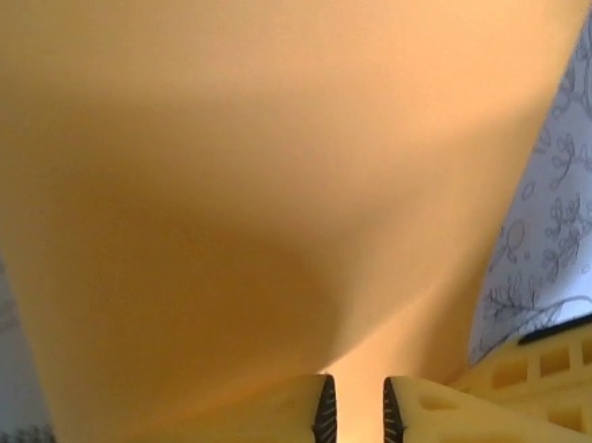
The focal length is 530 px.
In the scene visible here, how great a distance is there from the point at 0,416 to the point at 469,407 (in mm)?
65

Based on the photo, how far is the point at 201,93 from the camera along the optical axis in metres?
0.080

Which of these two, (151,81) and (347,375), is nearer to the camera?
(151,81)

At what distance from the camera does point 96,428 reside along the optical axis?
86mm

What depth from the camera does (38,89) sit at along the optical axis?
6.9cm

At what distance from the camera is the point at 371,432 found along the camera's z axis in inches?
4.98

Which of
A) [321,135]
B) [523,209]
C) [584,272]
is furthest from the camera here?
[584,272]

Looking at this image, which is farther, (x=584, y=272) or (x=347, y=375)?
(x=584, y=272)

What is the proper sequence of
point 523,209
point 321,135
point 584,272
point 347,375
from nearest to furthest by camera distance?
point 321,135 → point 347,375 → point 523,209 → point 584,272

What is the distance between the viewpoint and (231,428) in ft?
0.239

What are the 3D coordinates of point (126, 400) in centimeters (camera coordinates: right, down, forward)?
(-2.7, 2.9, 8.7)

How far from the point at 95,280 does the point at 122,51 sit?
0.033m

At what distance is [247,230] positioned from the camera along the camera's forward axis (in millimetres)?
92

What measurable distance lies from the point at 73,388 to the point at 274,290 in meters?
0.036

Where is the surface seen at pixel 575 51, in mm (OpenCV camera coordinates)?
(84, -51, 148)

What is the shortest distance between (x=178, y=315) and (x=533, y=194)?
112mm

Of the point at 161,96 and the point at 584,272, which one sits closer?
the point at 161,96

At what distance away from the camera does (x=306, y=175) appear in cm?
9.5

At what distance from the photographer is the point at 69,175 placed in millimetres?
74

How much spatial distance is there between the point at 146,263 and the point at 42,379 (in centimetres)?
2.1

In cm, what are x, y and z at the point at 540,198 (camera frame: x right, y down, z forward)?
(7.5, -0.7, 15.4)

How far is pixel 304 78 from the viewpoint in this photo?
0.089m

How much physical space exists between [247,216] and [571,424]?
8.3 cm
